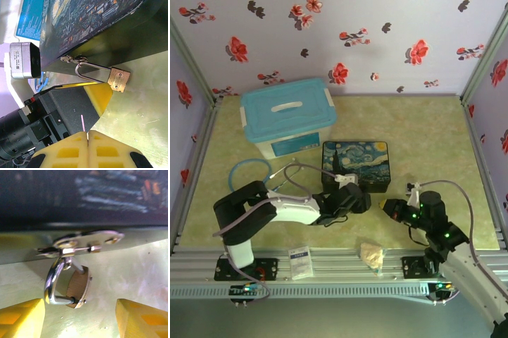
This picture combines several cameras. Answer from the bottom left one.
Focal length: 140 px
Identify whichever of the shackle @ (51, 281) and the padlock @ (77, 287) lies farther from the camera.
padlock

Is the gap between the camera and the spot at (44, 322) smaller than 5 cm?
no

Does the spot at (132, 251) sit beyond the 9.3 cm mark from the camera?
yes

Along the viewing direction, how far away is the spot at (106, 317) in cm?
13.3

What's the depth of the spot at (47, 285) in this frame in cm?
8.0

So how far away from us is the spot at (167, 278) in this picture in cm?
19.8

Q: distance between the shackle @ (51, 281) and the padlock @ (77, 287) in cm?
3.6

